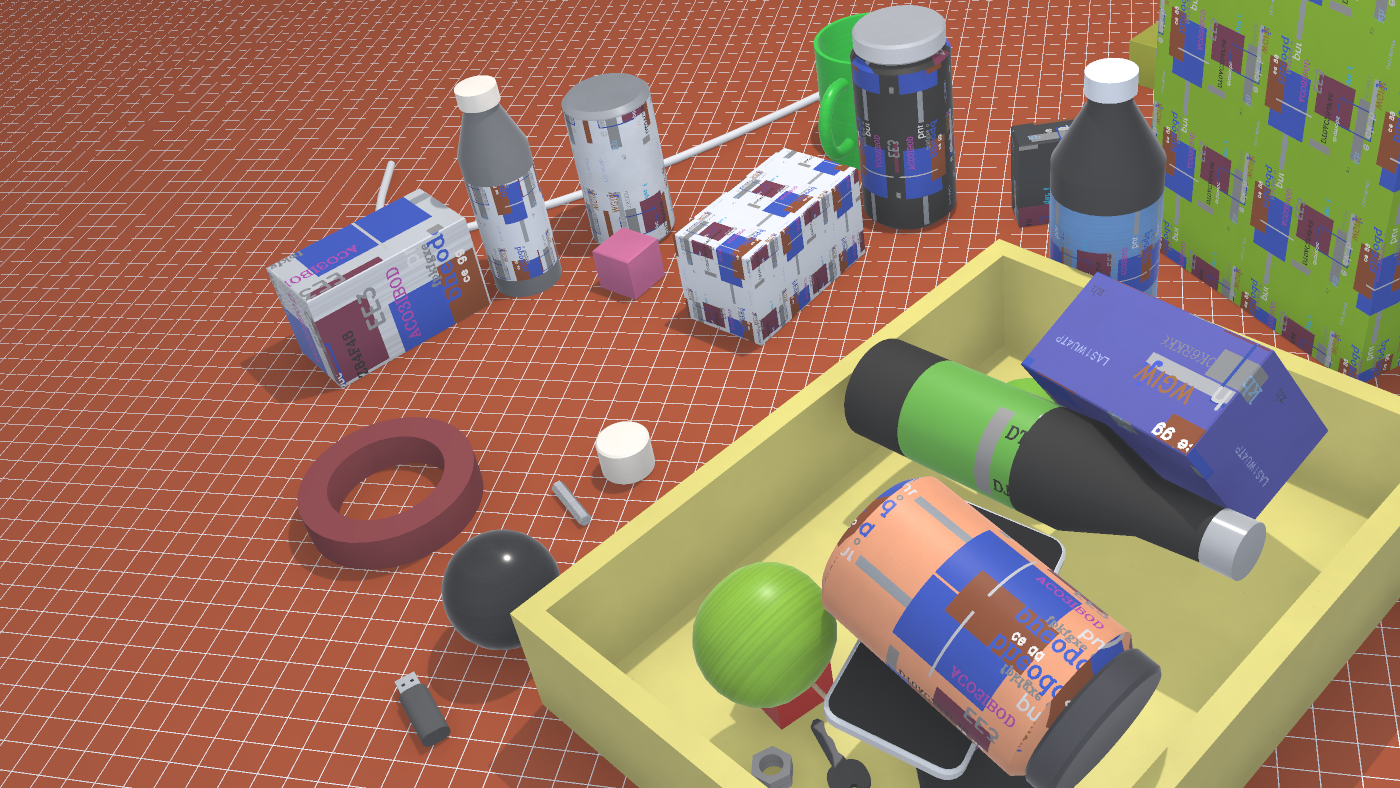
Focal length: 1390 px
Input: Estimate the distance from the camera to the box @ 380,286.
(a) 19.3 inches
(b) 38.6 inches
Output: b
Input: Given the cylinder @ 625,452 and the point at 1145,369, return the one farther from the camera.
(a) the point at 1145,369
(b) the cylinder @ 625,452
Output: b
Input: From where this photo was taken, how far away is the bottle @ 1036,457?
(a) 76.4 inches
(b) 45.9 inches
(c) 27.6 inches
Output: c
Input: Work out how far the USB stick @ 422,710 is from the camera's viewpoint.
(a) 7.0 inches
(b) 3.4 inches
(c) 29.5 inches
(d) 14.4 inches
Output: c
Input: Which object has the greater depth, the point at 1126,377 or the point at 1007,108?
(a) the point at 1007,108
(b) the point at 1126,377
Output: a
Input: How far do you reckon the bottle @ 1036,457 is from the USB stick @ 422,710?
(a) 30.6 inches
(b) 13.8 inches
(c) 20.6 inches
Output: b
